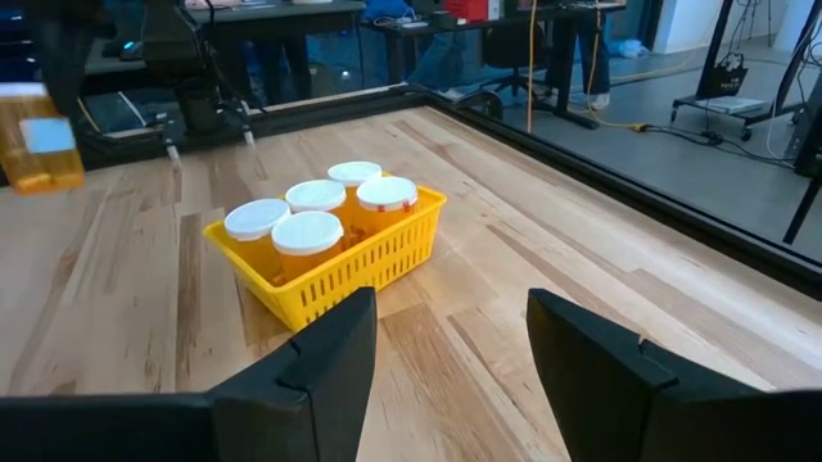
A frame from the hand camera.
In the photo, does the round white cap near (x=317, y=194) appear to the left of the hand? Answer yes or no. Yes.
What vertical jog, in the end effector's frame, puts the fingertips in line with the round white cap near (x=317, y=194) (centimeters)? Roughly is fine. It's 3 cm down in the gripper's frame.
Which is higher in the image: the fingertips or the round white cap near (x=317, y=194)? The round white cap near (x=317, y=194) is higher in the image.
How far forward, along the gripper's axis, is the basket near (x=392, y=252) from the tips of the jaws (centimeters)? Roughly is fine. Roughly 18 cm ahead of the tips.
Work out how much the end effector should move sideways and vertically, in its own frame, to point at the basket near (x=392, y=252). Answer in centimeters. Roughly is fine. Move the gripper 3 cm to the left and 6 cm down.
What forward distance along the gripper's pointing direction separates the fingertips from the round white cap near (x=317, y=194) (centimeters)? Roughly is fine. About 20 cm.
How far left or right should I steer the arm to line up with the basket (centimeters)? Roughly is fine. That's 3 cm to the left.
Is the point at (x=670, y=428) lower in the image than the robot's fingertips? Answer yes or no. Yes.
